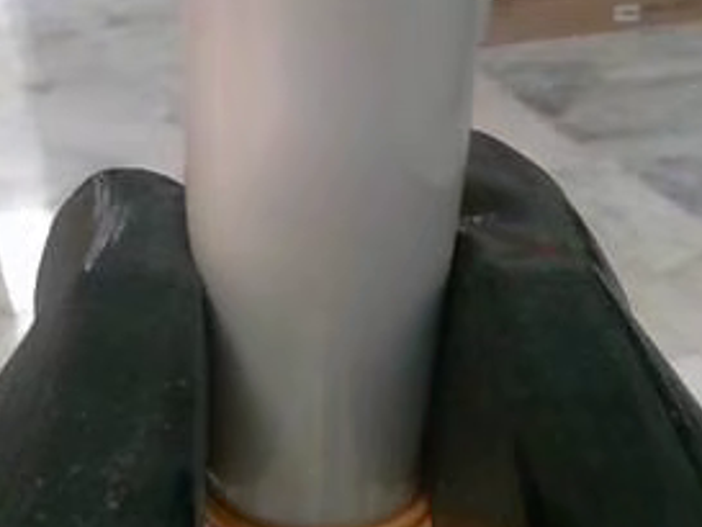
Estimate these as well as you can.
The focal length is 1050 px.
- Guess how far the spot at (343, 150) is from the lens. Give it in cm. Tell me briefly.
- Approximately 6.9 centimetres.
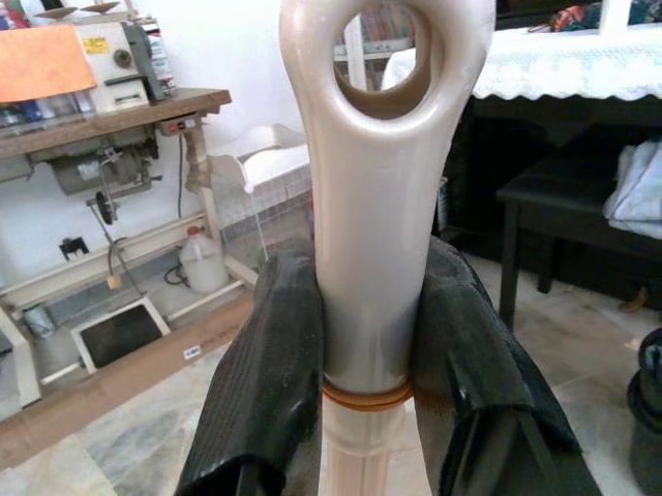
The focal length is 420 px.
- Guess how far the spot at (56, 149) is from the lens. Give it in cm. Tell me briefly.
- Approximately 105.9 centimetres.
